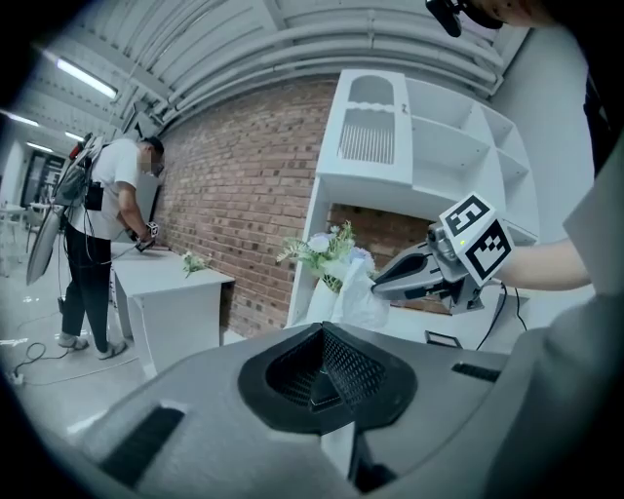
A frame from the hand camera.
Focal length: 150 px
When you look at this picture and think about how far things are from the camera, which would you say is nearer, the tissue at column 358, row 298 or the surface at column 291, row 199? the tissue at column 358, row 298
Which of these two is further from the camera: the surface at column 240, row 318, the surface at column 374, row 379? the surface at column 240, row 318
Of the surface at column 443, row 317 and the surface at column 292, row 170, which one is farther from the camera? the surface at column 292, row 170
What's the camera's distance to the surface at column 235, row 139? 93 centimetres
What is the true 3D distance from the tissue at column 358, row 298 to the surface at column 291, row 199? 71 centimetres
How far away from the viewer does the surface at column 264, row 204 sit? 82 centimetres
